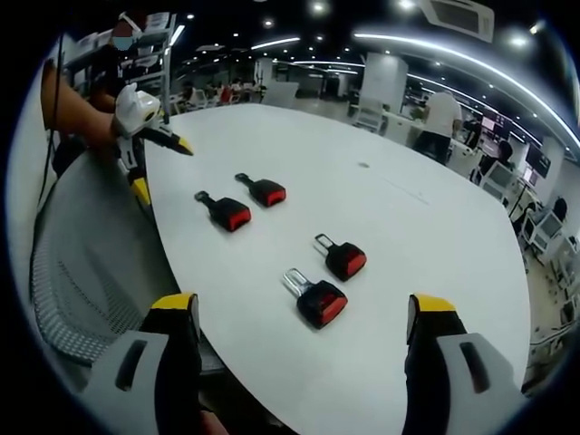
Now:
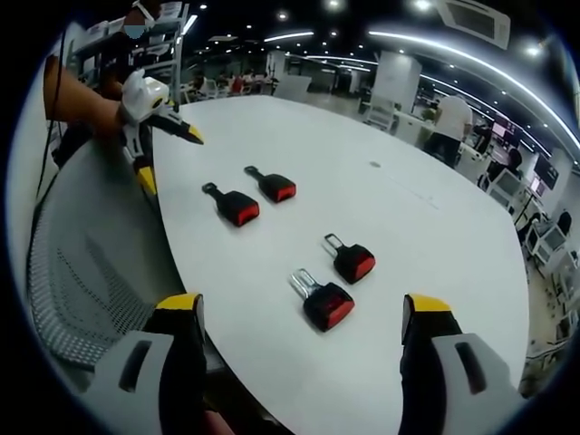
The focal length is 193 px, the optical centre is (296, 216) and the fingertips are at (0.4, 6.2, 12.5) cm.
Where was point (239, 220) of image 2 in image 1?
[232, 225]
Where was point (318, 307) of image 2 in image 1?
[312, 305]
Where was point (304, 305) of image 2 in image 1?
[297, 304]
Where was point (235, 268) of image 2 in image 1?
[229, 272]
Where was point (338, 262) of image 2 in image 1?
[329, 260]
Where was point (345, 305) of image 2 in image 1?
[338, 302]
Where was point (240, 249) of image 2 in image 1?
[233, 253]
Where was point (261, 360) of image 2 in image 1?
[258, 359]
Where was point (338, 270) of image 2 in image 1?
[330, 268]
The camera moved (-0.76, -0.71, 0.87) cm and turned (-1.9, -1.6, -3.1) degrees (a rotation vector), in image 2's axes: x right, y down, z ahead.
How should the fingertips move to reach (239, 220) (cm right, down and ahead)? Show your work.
In image 1: (232, 225)
Lens distortion: small
With the camera's turn undone = (232, 225) rotated by (1.9, 1.6, 3.1) degrees = (238, 215)
Shift in y = 215 - 220 = -5 px, too small to triangulate
Estimated depth: about 30.5 cm
Right of the camera: about -9.2 cm
Down from the camera: about 0.6 cm
From the fingertips = (right, down, depth) - fingertips = (-9.2, 0.6, 30.5) - (0.4, 6.2, 12.5) = (-9.6, -5.6, 18.0) cm
Is that point where the fingertips would close? no
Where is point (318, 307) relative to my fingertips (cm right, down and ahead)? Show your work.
In image 1: (312, 305)
Lens distortion: small
With the camera's turn undone = (312, 305) rotated by (1.9, 1.6, 3.1) degrees = (313, 298)
Shift in y = 298 - 307 = -9 px, too small to triangulate
Estimated depth: about 20.3 cm
Right of the camera: about 2.6 cm
Down from the camera: about 10.5 cm
From the fingertips = (right, down, depth) - fingertips = (2.6, 10.5, 20.3) - (0.4, 6.2, 12.5) = (2.2, 4.3, 7.8) cm
Is that point where the fingertips would close? no
